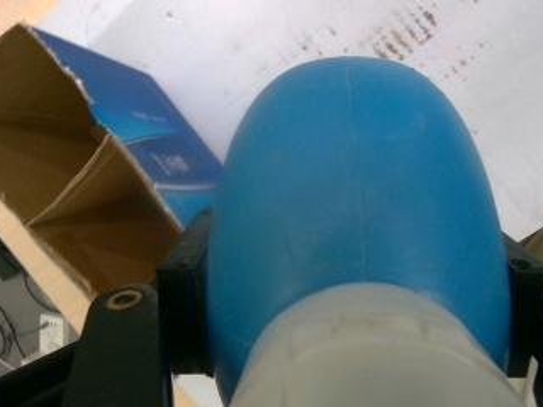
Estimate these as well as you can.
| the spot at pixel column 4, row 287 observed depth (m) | 1.34 |
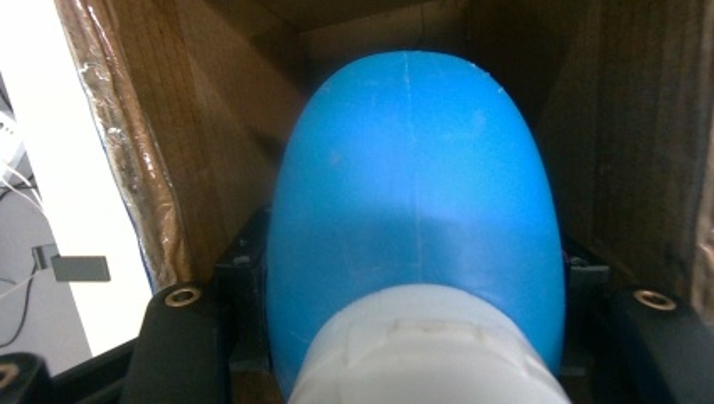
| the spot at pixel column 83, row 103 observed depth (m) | 0.25 |
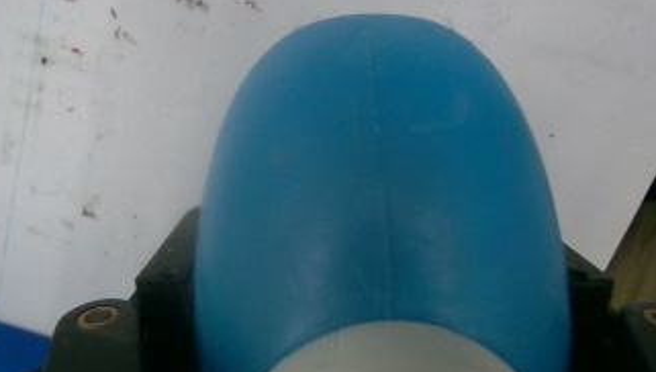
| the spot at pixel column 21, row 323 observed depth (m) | 0.24 |
